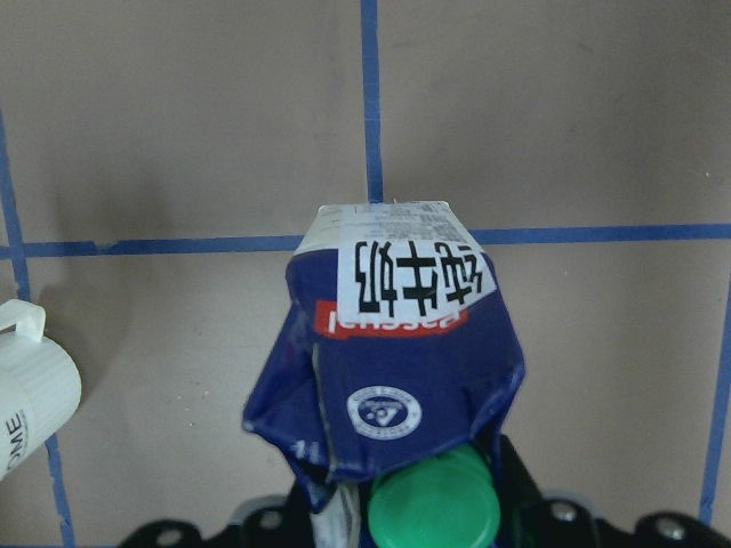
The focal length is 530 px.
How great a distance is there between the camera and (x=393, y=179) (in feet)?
1.120

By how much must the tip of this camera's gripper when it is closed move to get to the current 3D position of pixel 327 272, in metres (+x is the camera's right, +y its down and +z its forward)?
(-0.025, -0.059, 0.005)

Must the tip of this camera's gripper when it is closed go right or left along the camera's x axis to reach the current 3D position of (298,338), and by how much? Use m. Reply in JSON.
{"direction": "left", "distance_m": 0.031}

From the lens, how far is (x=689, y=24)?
31.6 centimetres

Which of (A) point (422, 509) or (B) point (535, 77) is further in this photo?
(B) point (535, 77)

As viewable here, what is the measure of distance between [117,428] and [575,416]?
0.332 meters

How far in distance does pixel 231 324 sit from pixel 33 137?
6.91 inches

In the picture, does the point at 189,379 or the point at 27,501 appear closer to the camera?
the point at 189,379

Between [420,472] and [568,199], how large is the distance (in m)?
0.266

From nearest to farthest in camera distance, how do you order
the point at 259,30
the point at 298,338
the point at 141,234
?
1. the point at 298,338
2. the point at 259,30
3. the point at 141,234

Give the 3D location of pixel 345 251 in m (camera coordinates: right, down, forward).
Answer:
(-0.009, -0.006, 0.173)

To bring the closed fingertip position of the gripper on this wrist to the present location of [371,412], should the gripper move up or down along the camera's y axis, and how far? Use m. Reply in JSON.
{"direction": "up", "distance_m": 0.027}

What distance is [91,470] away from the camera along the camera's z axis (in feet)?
1.297

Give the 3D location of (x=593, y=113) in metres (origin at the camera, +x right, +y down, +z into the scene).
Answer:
(0.138, -0.098, 0.329)

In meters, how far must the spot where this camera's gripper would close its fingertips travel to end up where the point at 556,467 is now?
0.271

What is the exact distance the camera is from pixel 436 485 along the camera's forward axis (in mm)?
120

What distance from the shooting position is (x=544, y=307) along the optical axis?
358mm

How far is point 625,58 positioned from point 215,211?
0.275 metres

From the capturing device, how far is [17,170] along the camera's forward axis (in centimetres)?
34.6

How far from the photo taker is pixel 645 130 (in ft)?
1.085

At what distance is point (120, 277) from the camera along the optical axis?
0.361 m

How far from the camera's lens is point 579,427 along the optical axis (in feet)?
1.239

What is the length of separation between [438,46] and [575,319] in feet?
0.656

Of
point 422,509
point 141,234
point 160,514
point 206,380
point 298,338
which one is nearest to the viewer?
point 422,509

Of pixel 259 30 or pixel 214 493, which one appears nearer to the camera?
pixel 259 30

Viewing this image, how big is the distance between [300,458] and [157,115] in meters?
0.286

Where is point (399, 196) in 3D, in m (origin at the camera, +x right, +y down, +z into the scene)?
(0.017, -0.048, 0.343)
